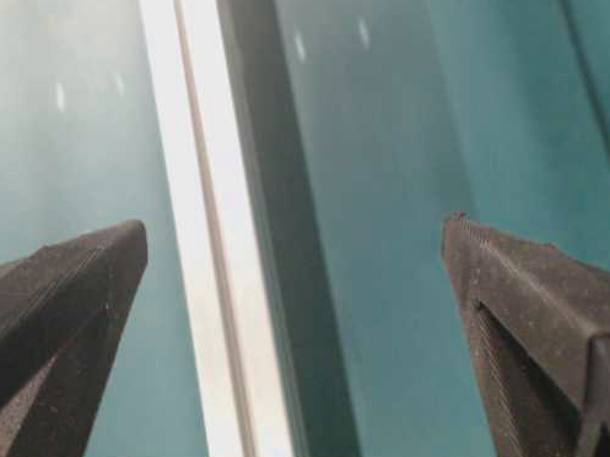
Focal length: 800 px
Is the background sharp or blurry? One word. Blurry
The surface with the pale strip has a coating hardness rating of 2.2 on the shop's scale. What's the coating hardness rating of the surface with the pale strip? 2.2 on the shop's scale
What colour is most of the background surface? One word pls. Teal
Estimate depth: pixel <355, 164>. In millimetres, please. 359 mm
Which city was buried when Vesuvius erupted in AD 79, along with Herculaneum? Pompeii was buried along with Herculaneum.
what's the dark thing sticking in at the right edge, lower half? A gripper finger
